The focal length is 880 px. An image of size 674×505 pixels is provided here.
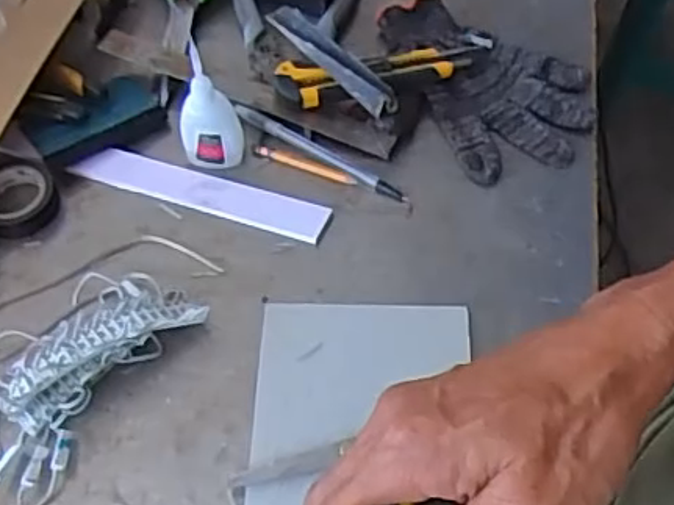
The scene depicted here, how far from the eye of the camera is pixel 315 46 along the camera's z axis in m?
0.68

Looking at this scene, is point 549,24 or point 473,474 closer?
point 473,474

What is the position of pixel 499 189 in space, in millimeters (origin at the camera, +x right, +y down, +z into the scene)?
(121, -47, 653)

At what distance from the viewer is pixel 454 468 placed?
0.914ft

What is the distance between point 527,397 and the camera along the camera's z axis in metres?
0.28

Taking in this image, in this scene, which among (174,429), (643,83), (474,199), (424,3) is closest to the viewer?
(174,429)

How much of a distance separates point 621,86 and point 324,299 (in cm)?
112.3

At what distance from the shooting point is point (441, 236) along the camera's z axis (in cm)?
62.8

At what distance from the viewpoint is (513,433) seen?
274 millimetres

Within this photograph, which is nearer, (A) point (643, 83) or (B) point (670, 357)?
(B) point (670, 357)

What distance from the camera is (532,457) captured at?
0.27 m

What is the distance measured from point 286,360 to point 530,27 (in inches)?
14.45

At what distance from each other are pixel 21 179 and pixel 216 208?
0.487 ft

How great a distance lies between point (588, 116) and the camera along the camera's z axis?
0.68 meters

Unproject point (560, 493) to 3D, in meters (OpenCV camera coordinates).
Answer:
(0.068, 0.074, 0.269)

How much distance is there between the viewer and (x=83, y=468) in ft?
1.80

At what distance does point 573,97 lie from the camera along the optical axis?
2.287ft

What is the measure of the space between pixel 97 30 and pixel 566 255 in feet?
1.42

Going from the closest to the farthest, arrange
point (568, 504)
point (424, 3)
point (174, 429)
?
point (568, 504), point (174, 429), point (424, 3)

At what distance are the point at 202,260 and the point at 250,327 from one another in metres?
0.07

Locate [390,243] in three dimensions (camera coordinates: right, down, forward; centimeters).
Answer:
(3.8, -0.7, 63.0)

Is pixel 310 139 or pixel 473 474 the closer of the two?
pixel 473 474

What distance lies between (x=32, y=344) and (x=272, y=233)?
178 millimetres
